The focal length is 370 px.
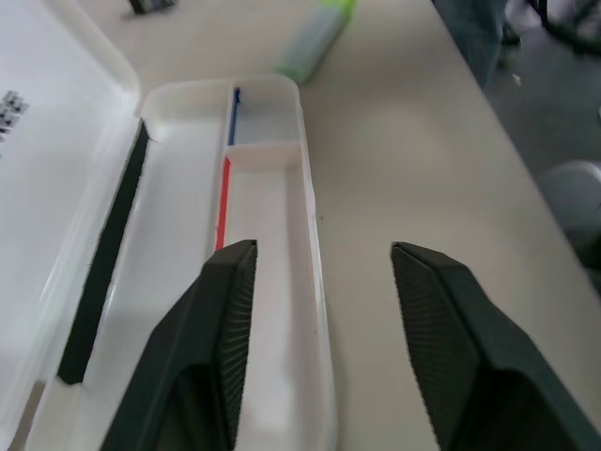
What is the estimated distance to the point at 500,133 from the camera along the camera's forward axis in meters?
0.20

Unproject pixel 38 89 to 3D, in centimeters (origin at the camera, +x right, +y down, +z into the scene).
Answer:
(-10.3, -5.4, 14.5)

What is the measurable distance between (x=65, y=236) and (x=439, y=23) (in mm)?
285

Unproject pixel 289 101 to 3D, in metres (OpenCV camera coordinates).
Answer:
(-0.006, -0.074, 0.218)

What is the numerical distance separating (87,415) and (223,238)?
0.264ft

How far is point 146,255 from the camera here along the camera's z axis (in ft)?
0.54

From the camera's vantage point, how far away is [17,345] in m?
0.12

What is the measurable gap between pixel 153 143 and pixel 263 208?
82 millimetres

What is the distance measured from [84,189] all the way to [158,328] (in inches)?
4.64

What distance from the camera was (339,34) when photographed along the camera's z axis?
268mm

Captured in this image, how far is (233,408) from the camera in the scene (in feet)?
0.22

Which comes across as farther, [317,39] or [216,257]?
[317,39]

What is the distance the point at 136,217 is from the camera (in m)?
0.18

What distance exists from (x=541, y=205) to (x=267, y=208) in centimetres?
12.7

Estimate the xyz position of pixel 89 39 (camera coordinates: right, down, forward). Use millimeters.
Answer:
(-99, -88, 172)

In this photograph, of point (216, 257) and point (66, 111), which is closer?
point (216, 257)

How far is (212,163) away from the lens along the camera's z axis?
0.631 feet

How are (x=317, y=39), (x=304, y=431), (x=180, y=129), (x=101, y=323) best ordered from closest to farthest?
(x=304, y=431)
(x=101, y=323)
(x=180, y=129)
(x=317, y=39)

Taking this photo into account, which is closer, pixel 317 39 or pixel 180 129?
pixel 180 129

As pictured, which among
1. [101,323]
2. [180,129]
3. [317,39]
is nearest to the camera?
[101,323]

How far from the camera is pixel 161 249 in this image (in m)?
0.16

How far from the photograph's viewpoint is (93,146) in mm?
166

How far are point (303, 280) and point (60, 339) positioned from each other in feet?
0.29
